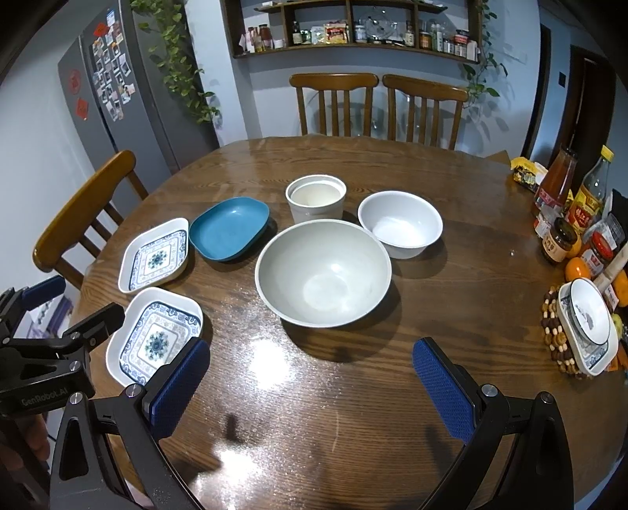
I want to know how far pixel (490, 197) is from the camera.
39.9 cm.
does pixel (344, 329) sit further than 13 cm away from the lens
Yes.
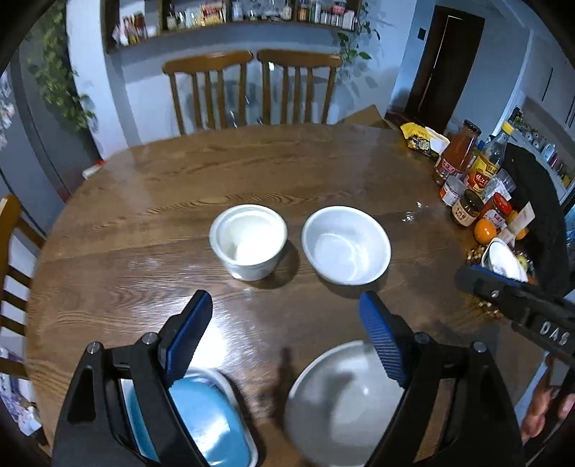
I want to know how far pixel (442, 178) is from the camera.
43.0 cm.
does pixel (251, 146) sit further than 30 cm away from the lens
Yes.
